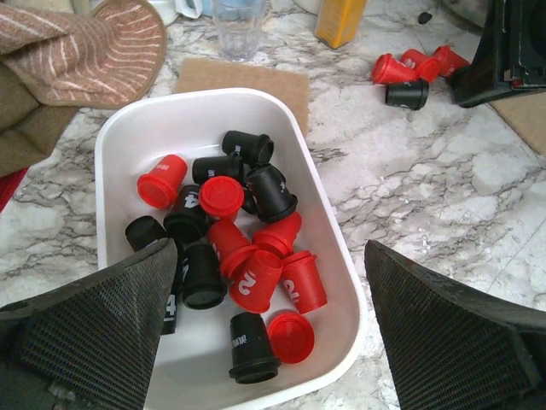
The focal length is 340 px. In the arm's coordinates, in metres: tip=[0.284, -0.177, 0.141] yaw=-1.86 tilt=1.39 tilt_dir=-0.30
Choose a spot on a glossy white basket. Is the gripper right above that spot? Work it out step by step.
Glossy white basket: pixel (186, 125)
Going straight down, the gripper lands at: (249, 303)
Error right in the image ≈ -0.064 m
Error up in the image ≈ 0.160 m
Image right, in the arm's axes = (cos(yaw), sin(yaw)) = (cos(-1.86), sin(-1.86)) = (-0.285, -0.958)
Image up, in the arm's axes = (-sin(yaw), cos(yaw)) = (0.958, -0.285)
Move = error right × image right + error up × image up = -0.064 × (-0.285, -0.958) + 0.160 × (0.958, -0.285) = (0.172, 0.016) m
New position = tip + move = (0.284, -0.177) + (0.172, 0.016) = (0.456, -0.161) m
Length of the move = √(0.172² + 0.016²) = 0.173 m
Lined up (within 0.02 m)? 0.173 ≥ 0.02, so no
